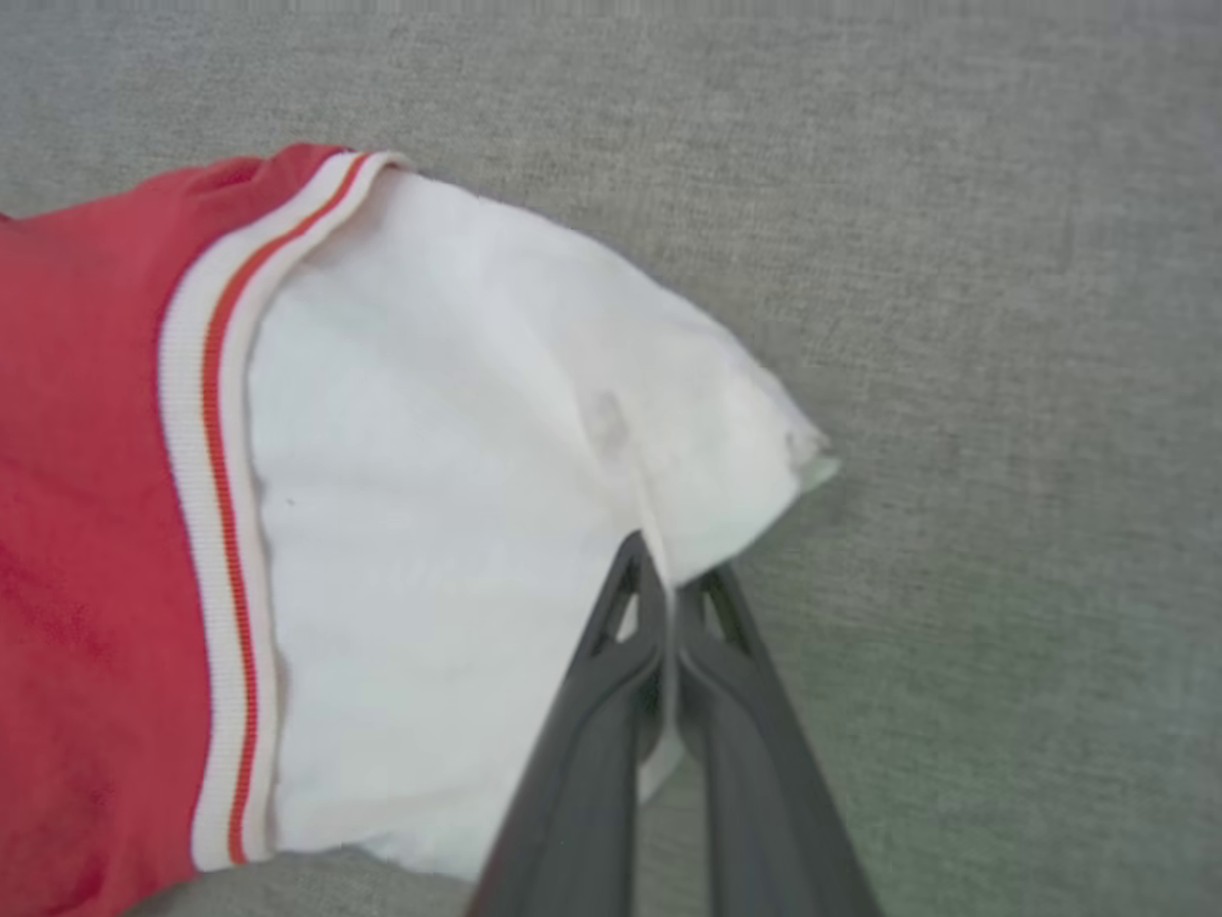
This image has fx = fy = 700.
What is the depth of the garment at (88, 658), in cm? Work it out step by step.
Physical size ~ 15.1 cm
Edges: (11, 220), (132, 903)
Apparent size = sqrt((132 - 11)**2 + (903 - 220)**2) = 694 px
Distance = focal length * physical size / apparent size = 700 * 15.1 / 694 = 15.2 cm
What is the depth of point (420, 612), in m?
0.131
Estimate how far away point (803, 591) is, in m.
0.127
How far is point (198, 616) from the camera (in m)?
0.141
